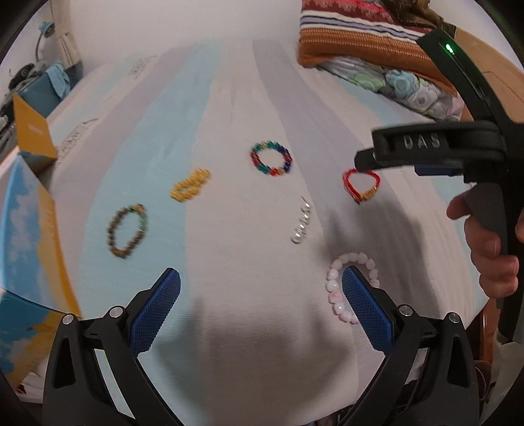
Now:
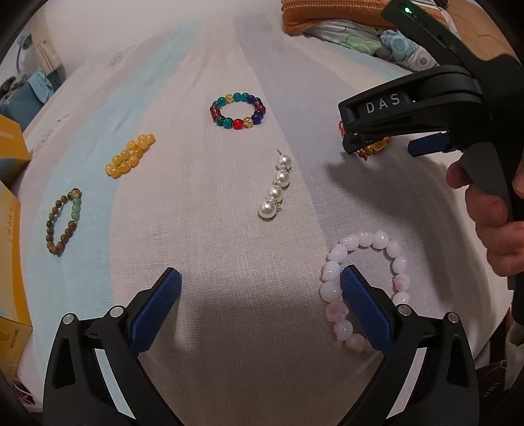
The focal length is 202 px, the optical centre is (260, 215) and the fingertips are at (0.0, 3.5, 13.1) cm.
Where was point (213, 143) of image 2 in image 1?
[257, 185]
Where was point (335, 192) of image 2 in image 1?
[337, 227]
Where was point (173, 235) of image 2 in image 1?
[236, 250]
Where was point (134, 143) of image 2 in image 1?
[194, 176]
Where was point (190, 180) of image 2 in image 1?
[244, 212]
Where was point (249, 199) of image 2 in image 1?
[285, 229]
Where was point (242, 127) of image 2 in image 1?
[276, 174]
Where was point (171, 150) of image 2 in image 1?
[226, 186]
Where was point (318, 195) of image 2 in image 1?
[327, 229]
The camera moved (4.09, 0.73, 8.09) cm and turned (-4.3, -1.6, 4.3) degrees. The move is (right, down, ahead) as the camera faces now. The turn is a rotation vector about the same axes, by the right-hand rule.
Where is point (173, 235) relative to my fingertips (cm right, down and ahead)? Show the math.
Match in image 1: (236, 250)
Lens distortion: too large to triangulate
Depth by eye ≈ 12.2 cm
Right of the camera ≈ -5.7 cm
Down from the camera ≈ 1.3 cm
Offset = (right, down, depth) − fingertips = (-5.7, 1.3, 12.2) − (0.0, 3.5, 13.1) = (-5.7, -2.2, -0.9) cm
Would the fingertips close on that exact spot? no
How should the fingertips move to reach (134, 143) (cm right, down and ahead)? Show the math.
Match in image 1: (194, 176)
Lens distortion: too large to triangulate
Depth by eye ≈ 15.4 cm
Right of the camera ≈ -11.9 cm
Down from the camera ≈ -6.8 cm
Offset = (right, down, depth) − fingertips = (-11.9, -6.8, 15.4) − (0.0, 3.5, 13.1) = (-11.9, -10.3, 2.3) cm
Would the fingertips close on that exact spot? no
